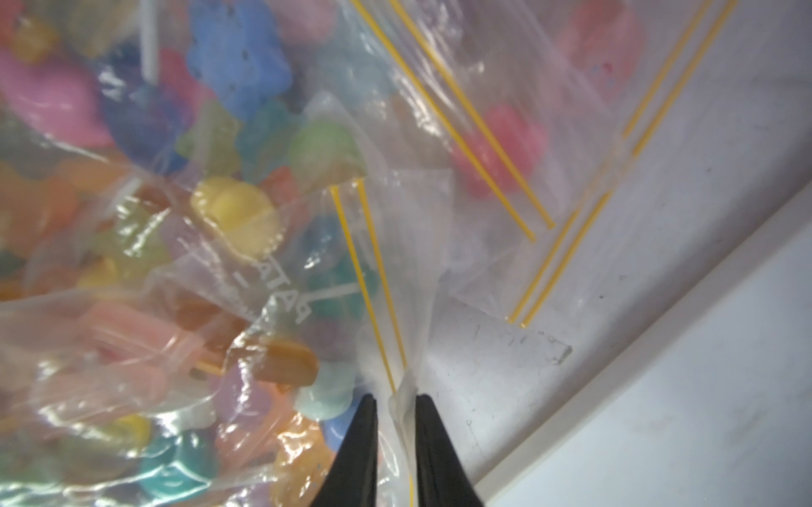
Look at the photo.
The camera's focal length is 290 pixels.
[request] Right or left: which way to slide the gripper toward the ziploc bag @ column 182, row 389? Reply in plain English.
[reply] Left, I think.
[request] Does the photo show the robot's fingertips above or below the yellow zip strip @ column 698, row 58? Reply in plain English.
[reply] In the photo, the robot's fingertips are below the yellow zip strip @ column 698, row 58.
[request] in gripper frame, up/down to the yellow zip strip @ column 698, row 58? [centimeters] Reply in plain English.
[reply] Jog 9.6 cm up.
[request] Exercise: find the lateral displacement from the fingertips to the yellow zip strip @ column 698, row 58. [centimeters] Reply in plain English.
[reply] Looks like 7.6 cm right.
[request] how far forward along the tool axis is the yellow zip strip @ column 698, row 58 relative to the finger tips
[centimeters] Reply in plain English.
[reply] 2.3 cm in the pointing direction.
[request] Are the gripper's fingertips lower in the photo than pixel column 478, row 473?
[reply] No.
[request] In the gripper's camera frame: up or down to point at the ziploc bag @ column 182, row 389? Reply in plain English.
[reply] Should be up.
